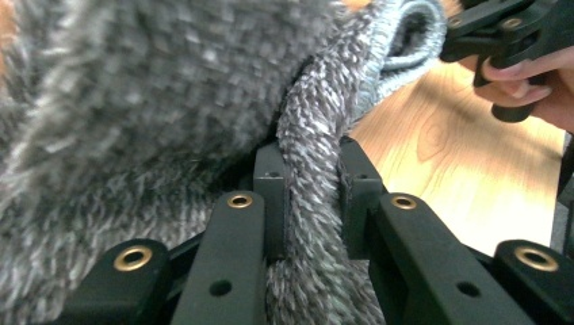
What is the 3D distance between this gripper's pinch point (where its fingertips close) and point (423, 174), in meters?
0.135

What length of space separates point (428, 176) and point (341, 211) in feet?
0.472

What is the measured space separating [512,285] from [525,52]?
0.143 m

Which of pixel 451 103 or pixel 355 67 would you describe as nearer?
pixel 355 67

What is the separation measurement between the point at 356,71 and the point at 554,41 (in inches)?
4.87

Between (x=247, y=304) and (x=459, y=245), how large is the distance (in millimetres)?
45

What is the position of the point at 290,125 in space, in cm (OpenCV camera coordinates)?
(0.1, -1.2, 9.7)

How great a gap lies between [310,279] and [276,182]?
28mm

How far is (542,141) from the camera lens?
0.251 meters

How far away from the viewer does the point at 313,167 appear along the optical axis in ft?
0.298

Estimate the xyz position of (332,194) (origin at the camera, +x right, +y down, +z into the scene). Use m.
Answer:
(0.014, 0.010, 0.090)

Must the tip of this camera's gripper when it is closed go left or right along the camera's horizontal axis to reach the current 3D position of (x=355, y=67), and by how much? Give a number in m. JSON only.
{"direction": "right", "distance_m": 0.019}

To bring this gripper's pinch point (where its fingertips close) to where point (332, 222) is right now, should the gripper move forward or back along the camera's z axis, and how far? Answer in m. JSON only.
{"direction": "back", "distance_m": 0.022}

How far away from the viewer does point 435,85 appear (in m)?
0.257

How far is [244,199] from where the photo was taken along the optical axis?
0.257 ft

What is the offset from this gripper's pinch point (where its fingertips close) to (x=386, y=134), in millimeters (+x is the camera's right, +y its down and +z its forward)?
(68, -16, 109)

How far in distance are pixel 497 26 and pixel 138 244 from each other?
7.17 inches

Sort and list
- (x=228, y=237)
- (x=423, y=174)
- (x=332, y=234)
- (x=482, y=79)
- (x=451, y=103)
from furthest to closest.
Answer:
(x=451, y=103) → (x=423, y=174) → (x=482, y=79) → (x=332, y=234) → (x=228, y=237)

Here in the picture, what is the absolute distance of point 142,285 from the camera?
0.054 m

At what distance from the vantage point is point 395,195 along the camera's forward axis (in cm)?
7.8

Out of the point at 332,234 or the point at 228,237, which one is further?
the point at 332,234

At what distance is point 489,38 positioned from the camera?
14.9 centimetres

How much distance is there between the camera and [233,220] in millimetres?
69

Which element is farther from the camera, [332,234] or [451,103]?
[451,103]

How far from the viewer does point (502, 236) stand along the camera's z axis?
194mm

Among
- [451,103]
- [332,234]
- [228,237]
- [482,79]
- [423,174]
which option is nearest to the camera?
[228,237]

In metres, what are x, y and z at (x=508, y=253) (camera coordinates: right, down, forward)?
(0.046, 0.019, 0.061)
